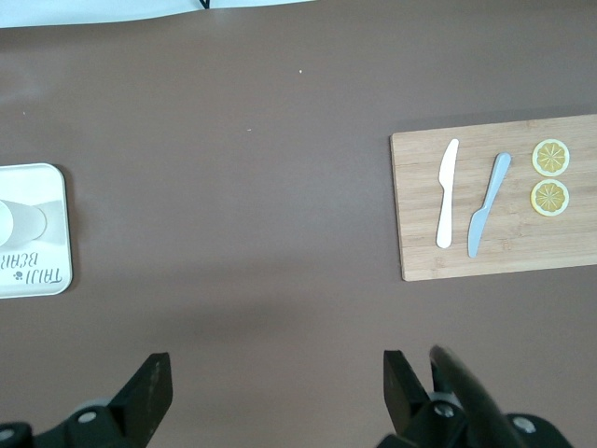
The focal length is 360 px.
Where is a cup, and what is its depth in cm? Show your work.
Pixel: (21, 221)
Edge pixels: (23, 204), (23, 244)
Apparent span = 244 - 204 = 40 px
Physical span: about 6.2 cm
Distance = focal length * physical span / apparent span = 360 * 6.2 / 40 = 55.8 cm
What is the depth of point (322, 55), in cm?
58.9
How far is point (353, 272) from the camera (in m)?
0.59
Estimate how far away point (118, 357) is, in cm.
60.7
